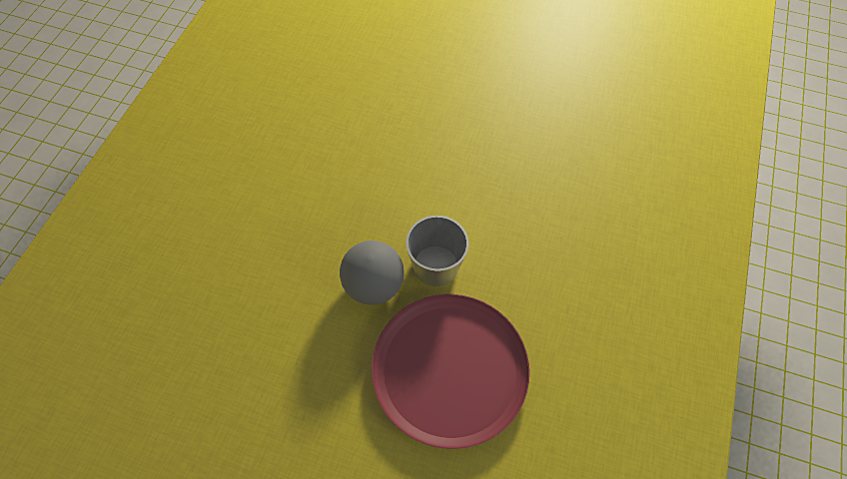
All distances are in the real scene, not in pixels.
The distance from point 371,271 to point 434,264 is 97 millimetres.
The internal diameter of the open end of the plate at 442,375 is 155 millimetres.
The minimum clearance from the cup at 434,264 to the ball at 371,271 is 9 millimetres.
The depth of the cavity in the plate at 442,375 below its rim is 11 millimetres.
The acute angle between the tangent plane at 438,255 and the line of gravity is 90 degrees.
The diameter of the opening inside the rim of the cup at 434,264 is 60 millimetres.
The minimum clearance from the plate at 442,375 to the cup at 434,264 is 14 millimetres.
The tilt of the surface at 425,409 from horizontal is 0 degrees.
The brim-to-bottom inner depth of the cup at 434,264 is 52 millimetres.
